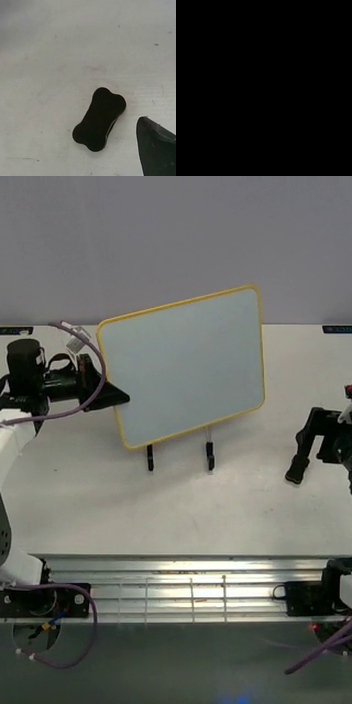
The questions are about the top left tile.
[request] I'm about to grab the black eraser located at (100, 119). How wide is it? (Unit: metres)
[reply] 0.034 metres
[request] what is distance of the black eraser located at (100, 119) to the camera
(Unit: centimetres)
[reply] 30.3 centimetres
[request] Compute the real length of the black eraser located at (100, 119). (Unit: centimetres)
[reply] 6.8 centimetres
